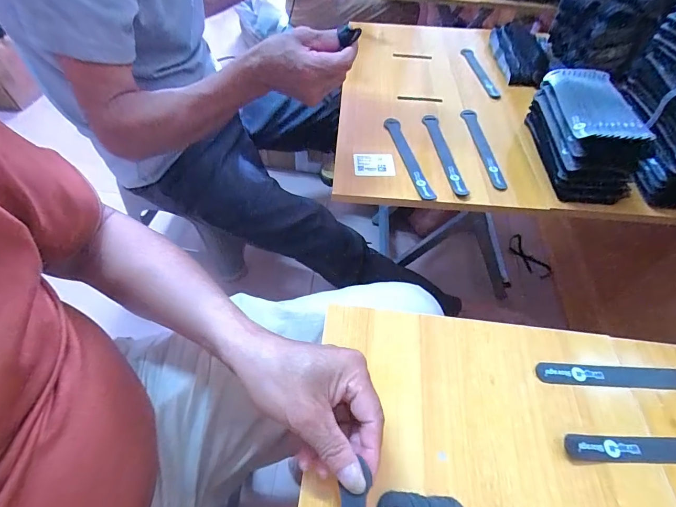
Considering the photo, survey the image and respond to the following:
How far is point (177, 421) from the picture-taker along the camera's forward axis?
343 millimetres

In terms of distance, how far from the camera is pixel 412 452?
0.977ft

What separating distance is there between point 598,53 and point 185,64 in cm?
75.7

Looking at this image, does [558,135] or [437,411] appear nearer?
[437,411]

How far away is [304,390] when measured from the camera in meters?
0.245

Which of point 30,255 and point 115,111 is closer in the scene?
point 30,255

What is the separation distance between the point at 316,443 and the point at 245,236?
1.807ft

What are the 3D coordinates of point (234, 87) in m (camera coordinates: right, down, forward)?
(-0.139, -0.222, 0.468)

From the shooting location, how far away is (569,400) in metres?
0.330

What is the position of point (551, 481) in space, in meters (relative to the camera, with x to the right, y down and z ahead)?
(0.174, 0.186, 0.288)

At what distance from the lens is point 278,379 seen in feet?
0.812

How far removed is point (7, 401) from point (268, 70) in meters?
0.397

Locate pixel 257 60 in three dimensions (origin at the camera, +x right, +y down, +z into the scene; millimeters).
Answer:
(-97, -231, 419)

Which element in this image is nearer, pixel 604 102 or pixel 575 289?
pixel 604 102

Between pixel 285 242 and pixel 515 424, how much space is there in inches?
21.51

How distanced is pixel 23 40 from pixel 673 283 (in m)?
1.368

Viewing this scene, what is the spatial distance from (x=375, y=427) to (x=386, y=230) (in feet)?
3.031

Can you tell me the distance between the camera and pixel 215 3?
856 mm

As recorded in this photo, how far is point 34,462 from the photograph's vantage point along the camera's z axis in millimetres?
211

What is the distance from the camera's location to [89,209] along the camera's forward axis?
313 millimetres

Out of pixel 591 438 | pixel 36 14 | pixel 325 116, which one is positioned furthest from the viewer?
pixel 325 116

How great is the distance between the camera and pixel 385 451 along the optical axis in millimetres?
300

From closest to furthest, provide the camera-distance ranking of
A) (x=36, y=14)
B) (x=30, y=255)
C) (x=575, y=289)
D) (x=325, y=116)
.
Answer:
1. (x=30, y=255)
2. (x=36, y=14)
3. (x=325, y=116)
4. (x=575, y=289)
